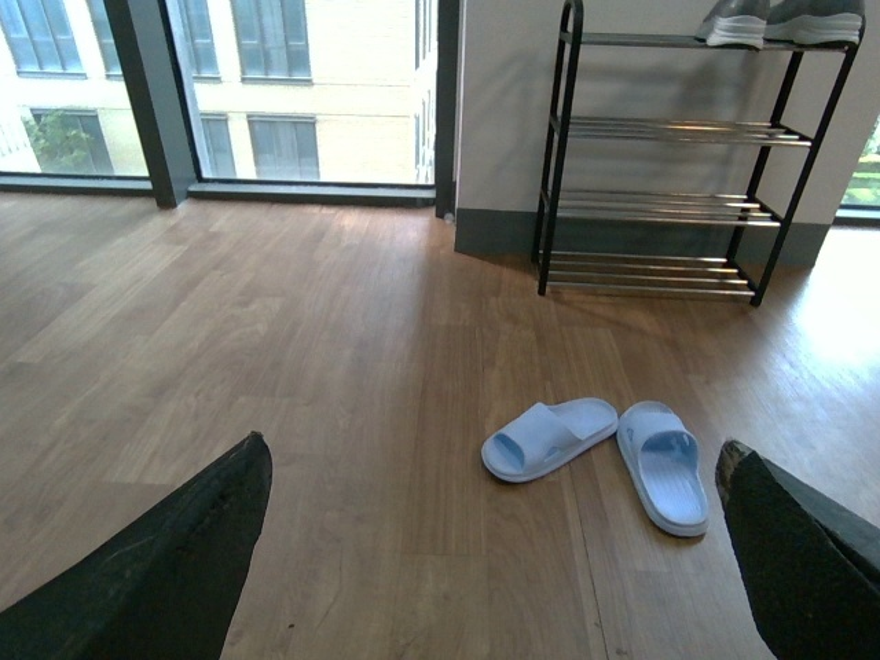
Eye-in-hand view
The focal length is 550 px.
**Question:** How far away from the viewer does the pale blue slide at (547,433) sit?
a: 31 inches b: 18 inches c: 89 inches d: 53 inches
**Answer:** a

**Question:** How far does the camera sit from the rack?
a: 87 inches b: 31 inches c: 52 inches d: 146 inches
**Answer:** c

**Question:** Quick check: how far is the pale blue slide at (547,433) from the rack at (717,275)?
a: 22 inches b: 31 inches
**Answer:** b

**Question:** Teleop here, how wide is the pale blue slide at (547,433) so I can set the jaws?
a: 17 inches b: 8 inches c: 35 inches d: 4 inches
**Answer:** d

